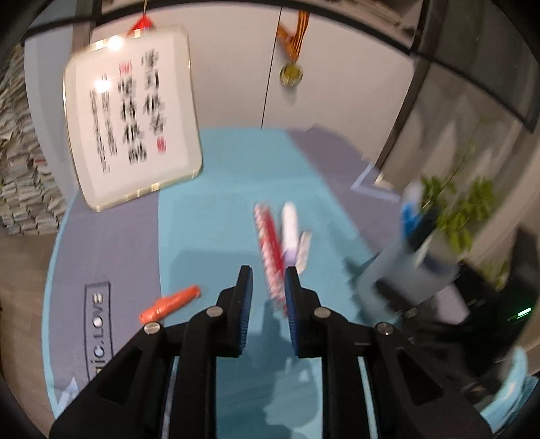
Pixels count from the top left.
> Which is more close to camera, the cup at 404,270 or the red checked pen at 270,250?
The cup
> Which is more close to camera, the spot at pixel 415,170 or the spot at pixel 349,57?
The spot at pixel 349,57
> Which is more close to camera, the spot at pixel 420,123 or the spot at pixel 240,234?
The spot at pixel 240,234
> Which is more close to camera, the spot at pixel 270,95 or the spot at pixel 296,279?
The spot at pixel 296,279
